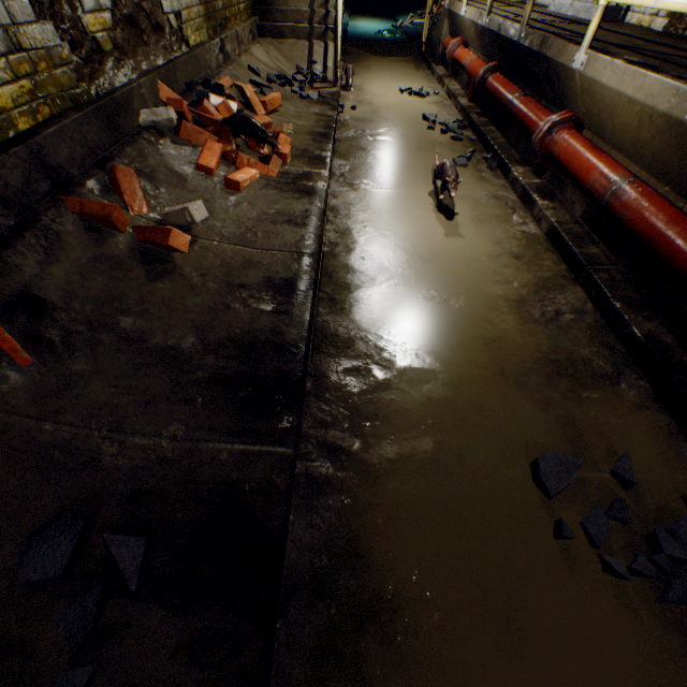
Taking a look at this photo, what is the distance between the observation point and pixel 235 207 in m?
2.35

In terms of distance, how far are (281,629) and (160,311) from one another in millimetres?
1346

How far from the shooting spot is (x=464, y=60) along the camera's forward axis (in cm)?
488

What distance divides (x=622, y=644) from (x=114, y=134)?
344 cm

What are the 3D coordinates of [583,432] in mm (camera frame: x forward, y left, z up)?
(1485, -1037, -383)

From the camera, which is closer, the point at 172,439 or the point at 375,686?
the point at 375,686

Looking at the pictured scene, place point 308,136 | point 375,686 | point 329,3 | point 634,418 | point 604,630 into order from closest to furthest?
point 375,686
point 604,630
point 634,418
point 308,136
point 329,3

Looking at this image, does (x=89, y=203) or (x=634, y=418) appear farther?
(x=89, y=203)

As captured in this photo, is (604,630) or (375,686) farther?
(604,630)

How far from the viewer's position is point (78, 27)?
6.66 ft

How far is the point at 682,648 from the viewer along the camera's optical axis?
1014mm

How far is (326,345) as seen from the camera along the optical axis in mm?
1778

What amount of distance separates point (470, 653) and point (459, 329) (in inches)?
53.2

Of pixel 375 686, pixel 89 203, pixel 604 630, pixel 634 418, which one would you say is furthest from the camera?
pixel 89 203

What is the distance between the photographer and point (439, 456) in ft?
4.56

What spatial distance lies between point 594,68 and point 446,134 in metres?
2.05

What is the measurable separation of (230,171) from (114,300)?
1.60m

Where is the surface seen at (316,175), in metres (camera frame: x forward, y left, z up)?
(2.88, 0.23, 1.41)

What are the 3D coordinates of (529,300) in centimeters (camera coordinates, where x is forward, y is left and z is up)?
(207, -112, 26)

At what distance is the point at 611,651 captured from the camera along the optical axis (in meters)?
1.00

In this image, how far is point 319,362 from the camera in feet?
5.58

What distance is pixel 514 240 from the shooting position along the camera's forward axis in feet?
8.29

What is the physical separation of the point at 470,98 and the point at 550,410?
4733 mm
